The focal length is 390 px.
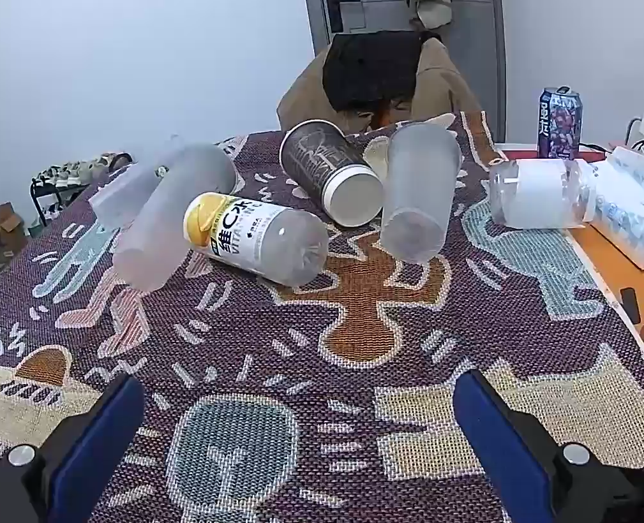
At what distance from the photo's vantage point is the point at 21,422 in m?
0.218

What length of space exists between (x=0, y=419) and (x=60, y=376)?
7.0 centimetres

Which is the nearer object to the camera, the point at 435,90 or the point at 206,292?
the point at 206,292

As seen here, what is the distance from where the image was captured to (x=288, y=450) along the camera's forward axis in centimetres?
20.5

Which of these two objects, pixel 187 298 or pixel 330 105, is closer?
pixel 187 298

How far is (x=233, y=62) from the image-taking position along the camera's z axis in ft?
5.311

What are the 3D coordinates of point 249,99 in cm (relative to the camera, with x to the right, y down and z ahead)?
(-33.3, -76.6, 172.2)

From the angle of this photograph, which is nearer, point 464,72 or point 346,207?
point 346,207

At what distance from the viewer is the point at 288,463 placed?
7.78 inches

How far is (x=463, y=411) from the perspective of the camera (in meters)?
0.104

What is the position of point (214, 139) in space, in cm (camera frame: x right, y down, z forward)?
(-52.8, -60.6, 183.4)

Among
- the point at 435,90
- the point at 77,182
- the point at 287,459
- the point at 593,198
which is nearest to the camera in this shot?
the point at 287,459

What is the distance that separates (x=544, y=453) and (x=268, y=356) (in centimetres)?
22.2

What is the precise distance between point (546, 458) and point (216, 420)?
0.675 feet

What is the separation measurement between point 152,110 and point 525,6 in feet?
5.890

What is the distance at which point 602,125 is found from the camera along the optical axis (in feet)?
3.051

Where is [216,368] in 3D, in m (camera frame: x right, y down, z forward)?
(-0.074, 0.076, 0.263)

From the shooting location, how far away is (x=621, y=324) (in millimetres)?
230

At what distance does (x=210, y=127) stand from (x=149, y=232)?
5.355ft

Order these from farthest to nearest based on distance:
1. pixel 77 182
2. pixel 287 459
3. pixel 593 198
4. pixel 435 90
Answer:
pixel 77 182
pixel 435 90
pixel 593 198
pixel 287 459

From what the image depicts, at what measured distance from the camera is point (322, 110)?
3.501ft

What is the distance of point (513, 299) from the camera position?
0.281 meters

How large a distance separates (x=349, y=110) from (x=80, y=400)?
993mm
